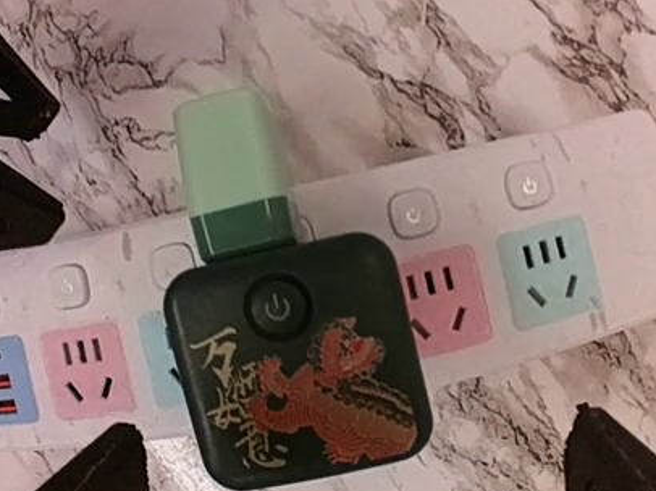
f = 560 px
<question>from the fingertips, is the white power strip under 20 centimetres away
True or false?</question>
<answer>true</answer>
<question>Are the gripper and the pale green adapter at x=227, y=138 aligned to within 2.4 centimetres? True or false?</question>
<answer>false</answer>
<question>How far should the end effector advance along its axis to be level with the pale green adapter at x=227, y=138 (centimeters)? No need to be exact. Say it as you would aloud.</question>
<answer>seven centimetres</answer>
